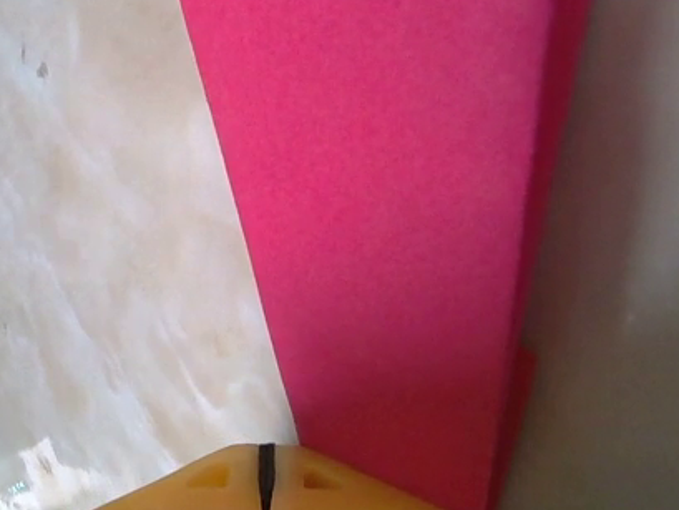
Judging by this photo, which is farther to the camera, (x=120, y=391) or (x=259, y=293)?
(x=120, y=391)

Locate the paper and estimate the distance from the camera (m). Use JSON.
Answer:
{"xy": [399, 161], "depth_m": 0.068}

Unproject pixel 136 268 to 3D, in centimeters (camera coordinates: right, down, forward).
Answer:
(-3.7, 0.2, 11.8)

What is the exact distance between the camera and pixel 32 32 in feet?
0.425

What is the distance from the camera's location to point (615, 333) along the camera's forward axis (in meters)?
0.061

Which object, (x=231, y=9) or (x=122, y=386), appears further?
(x=122, y=386)

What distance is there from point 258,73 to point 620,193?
44mm

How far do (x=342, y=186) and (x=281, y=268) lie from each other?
1.6 cm

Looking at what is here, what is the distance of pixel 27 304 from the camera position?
0.528 feet

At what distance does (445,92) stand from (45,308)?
0.410 feet

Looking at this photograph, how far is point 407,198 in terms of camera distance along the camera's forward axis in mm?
69

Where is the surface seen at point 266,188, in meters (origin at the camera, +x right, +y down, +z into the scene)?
(-0.009, -0.009, 0.083)

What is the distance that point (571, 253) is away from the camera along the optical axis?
0.203ft

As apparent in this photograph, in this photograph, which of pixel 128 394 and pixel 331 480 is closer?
pixel 331 480

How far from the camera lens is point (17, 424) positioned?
0.186 metres

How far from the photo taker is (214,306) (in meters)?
0.103

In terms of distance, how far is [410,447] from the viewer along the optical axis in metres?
0.077

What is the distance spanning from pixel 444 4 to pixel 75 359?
4.74 inches
